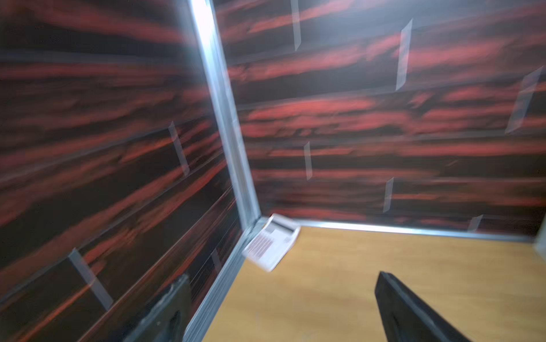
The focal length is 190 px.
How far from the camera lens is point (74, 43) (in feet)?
0.920

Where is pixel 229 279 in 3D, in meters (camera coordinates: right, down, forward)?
(-0.113, 0.269, 0.516)

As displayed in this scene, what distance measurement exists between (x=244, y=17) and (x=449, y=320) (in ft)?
2.354

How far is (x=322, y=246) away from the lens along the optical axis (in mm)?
557

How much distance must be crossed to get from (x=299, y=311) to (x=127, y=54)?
55.7 centimetres

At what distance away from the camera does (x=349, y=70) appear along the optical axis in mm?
430

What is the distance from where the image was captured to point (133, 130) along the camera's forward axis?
35.1cm

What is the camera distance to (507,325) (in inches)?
12.64

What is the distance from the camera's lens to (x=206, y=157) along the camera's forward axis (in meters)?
0.506

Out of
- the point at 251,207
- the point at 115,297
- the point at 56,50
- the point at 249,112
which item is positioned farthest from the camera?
the point at 251,207

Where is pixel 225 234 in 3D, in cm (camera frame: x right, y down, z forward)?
(-14.0, 17.7, 57.9)

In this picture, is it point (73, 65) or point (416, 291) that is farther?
point (416, 291)

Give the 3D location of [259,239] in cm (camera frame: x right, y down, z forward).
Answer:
(-3.9, 19.5, 58.5)

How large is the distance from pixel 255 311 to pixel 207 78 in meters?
0.527

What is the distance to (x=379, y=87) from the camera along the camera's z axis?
0.428 m

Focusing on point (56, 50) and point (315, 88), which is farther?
point (315, 88)

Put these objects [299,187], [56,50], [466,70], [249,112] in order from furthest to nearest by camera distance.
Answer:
[299,187]
[249,112]
[466,70]
[56,50]

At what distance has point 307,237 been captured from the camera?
0.599 meters

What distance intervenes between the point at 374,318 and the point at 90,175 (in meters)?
0.545

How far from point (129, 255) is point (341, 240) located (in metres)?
0.504

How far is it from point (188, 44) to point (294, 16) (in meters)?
0.239

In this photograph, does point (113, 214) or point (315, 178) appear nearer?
point (113, 214)

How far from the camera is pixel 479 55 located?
35.8 centimetres
